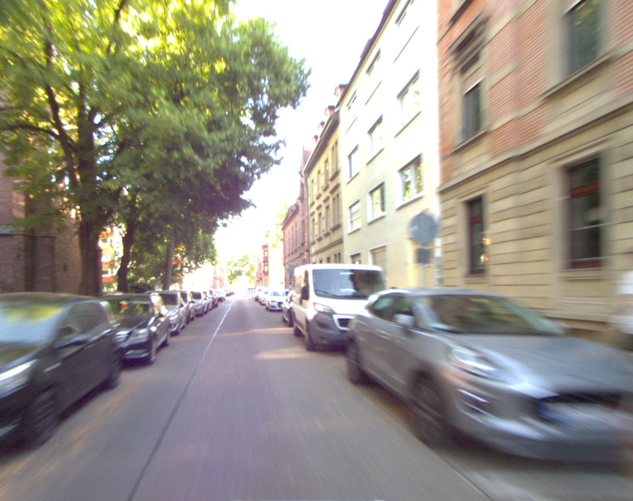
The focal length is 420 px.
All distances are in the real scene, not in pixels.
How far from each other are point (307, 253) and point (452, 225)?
25645 mm

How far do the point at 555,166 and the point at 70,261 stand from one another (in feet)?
104

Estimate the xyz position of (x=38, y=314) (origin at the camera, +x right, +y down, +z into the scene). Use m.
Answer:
(-3.39, 0.77, 4.55)

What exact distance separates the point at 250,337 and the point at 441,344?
30.4 ft

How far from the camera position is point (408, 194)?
1694 centimetres

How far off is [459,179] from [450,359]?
927 centimetres

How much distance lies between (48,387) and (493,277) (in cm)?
1000

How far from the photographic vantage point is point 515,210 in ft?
33.9

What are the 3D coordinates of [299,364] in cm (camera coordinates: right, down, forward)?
(-42, 245, 890)

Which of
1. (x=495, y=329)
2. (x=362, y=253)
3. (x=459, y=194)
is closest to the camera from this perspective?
(x=495, y=329)

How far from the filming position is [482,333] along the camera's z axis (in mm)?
5971

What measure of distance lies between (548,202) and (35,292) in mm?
27174

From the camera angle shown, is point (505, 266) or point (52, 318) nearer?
point (52, 318)

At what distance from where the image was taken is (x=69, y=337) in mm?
4554

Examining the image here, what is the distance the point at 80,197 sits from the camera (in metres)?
15.8

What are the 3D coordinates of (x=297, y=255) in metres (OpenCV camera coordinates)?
(-2.48, 0.70, 46.63)

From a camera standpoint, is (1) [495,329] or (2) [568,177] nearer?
(1) [495,329]

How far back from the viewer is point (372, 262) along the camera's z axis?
67.6 feet

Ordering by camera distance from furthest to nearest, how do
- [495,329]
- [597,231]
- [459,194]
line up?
[459,194]
[597,231]
[495,329]

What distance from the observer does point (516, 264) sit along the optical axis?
10226 mm

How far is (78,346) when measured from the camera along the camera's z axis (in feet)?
15.9

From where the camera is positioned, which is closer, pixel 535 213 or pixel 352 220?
pixel 535 213

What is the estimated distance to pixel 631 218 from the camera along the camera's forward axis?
25.4 feet
